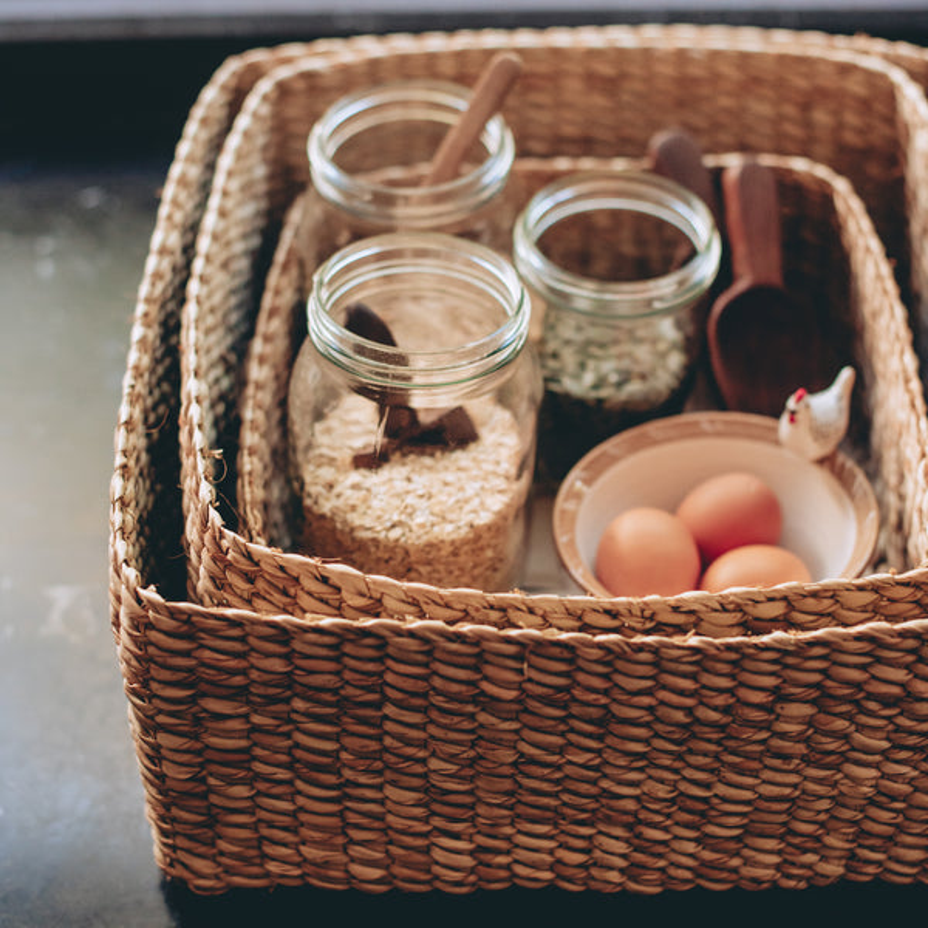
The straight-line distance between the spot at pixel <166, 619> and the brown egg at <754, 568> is 30 cm.
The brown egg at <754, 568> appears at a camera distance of 91 cm.
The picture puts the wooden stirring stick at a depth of 101 cm.
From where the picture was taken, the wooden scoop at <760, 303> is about 103 cm away.
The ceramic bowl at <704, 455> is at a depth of 98 cm.
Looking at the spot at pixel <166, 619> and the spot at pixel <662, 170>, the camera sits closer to the spot at pixel <166, 619>.
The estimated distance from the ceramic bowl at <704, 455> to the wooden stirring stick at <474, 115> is 23 cm.
